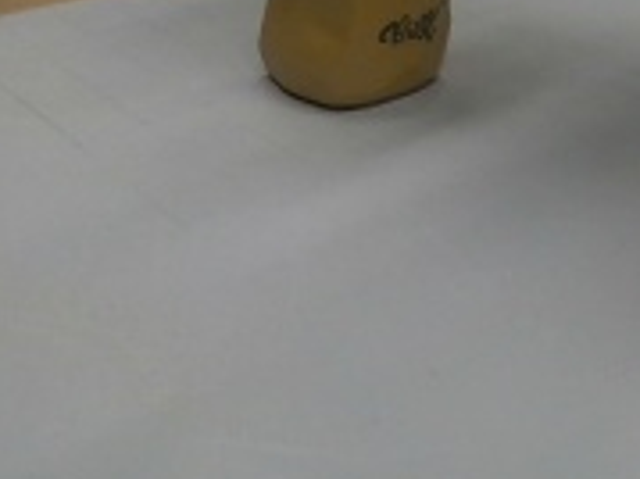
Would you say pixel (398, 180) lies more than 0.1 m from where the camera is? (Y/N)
Y
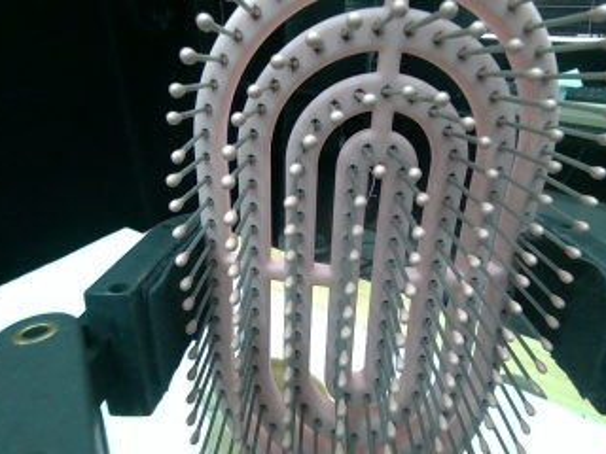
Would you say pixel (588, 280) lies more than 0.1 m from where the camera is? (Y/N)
N
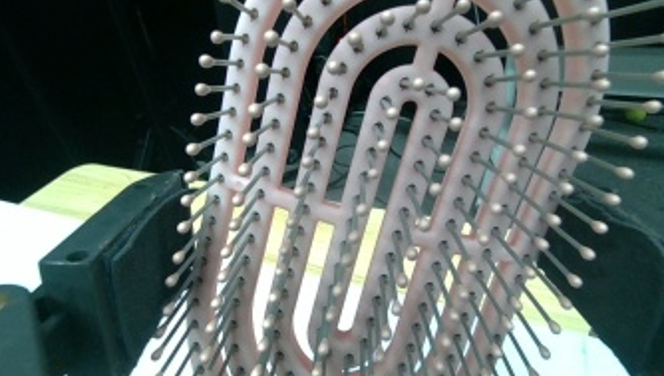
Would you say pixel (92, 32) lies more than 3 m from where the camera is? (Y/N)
N
